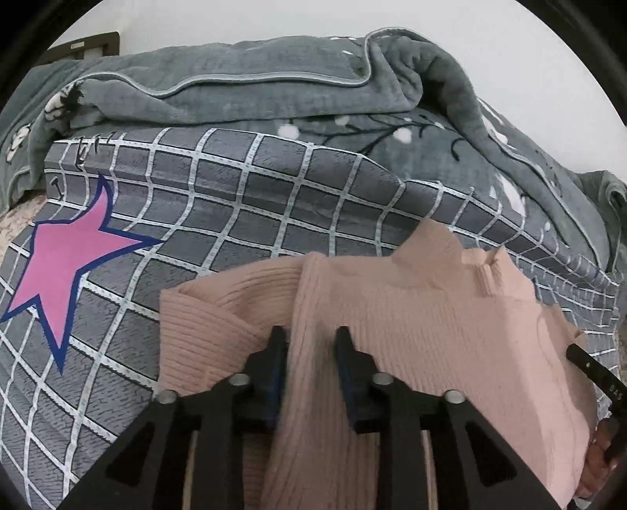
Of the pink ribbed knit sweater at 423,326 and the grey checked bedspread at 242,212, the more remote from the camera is the grey checked bedspread.
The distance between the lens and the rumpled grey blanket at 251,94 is 17.6 cm.
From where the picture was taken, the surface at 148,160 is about 15.2 cm away.
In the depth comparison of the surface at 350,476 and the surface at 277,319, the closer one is the surface at 350,476.
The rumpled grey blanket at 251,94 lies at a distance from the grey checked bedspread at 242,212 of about 11.8 cm.
